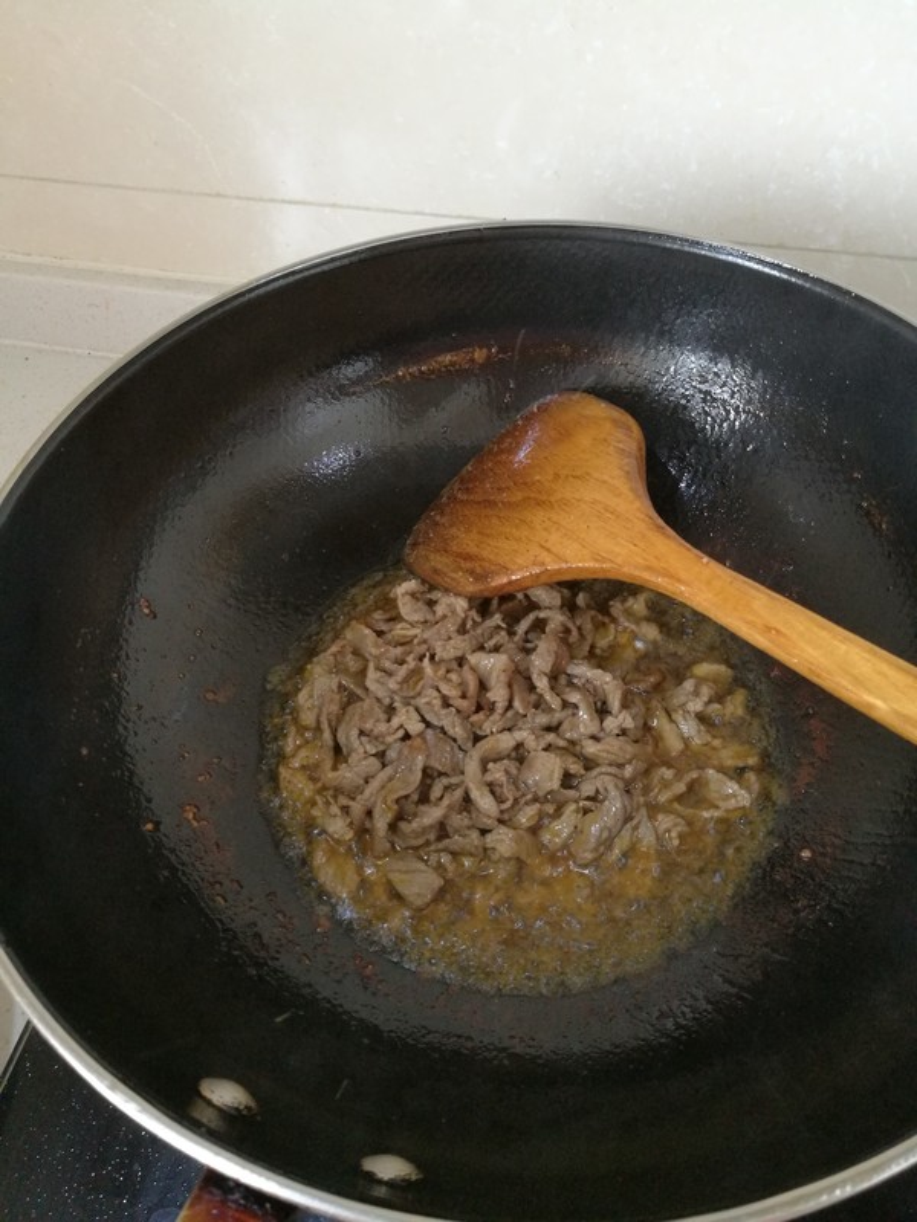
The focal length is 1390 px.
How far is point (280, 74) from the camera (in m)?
0.45
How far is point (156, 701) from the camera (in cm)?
42.1
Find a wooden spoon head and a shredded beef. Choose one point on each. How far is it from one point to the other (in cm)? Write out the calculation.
Wooden spoon head: pixel (543, 504), depth ≈ 44.7 cm
Shredded beef: pixel (506, 735), depth ≈ 43.1 cm
Gap in the image plane ≈ 7.4 cm
Depth gap = 44.7 - 43.1 = 1.6 cm
Straight-line distance = sqrt(gap in the image plane^2 + depth gap^2) = sqrt(7.4^2 + 1.6^2) = 7.6 cm
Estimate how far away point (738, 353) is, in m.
0.46
